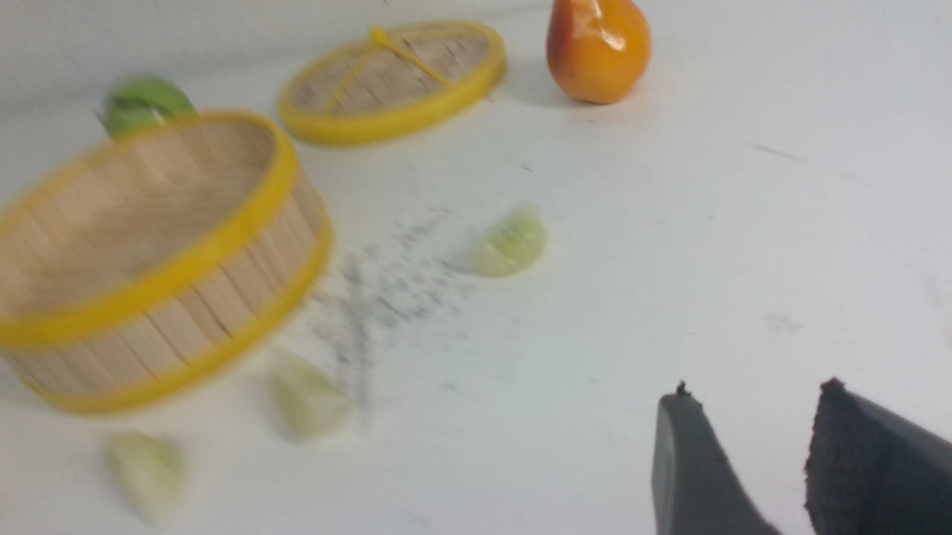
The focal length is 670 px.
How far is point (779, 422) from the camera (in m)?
0.27
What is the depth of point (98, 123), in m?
0.77
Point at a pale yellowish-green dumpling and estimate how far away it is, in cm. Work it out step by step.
Pixel: (507, 251)
Endpoints: (477, 272), (542, 222)
Apparent size = sqrt((542 - 477)**2 + (272 - 222)**2) = 82 px
Actual size ~ 4.7 cm
Depth = focal length * actual size / apparent size = 670 * 4.7 / 82 = 38.4 cm
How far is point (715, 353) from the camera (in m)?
0.31
